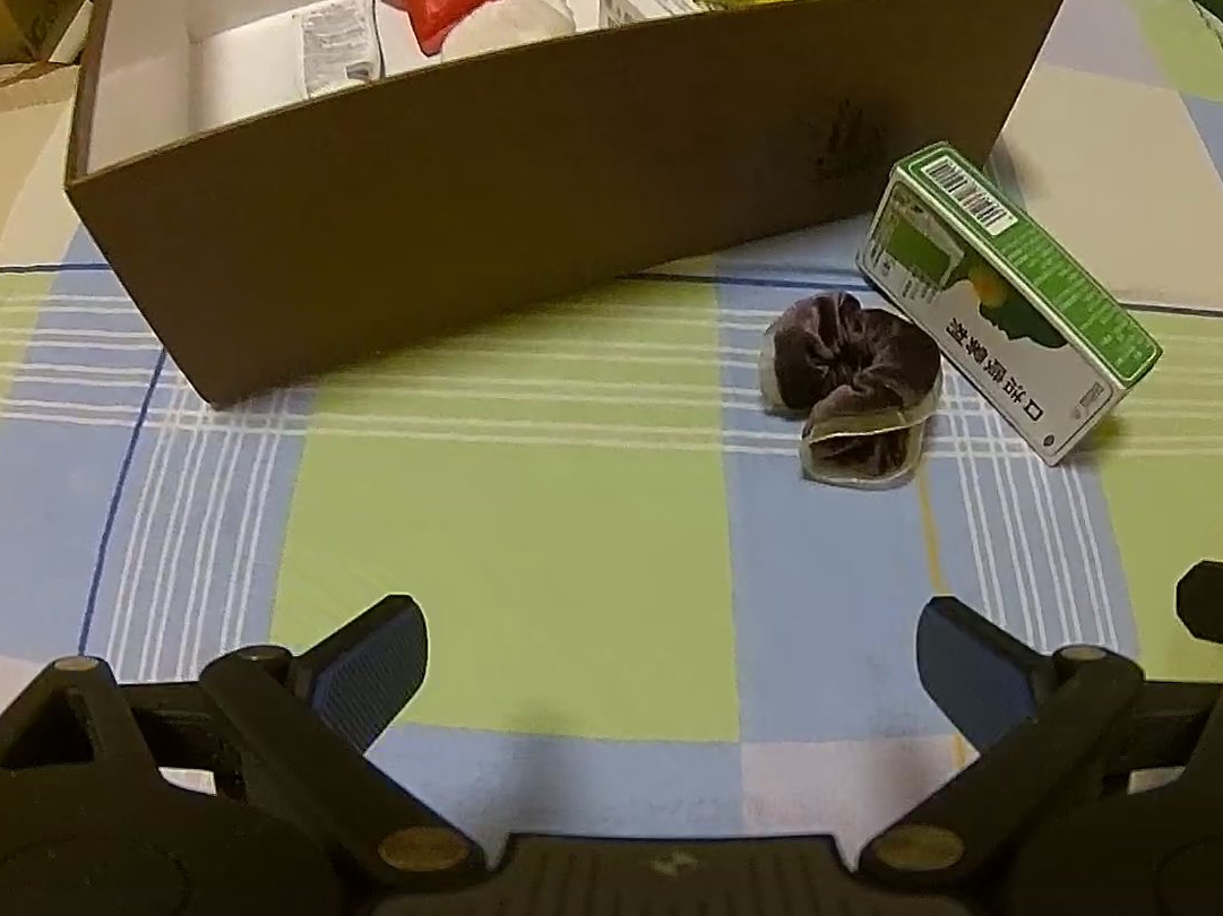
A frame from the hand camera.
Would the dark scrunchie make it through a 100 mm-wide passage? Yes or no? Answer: yes
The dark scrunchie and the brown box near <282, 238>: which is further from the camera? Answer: the dark scrunchie
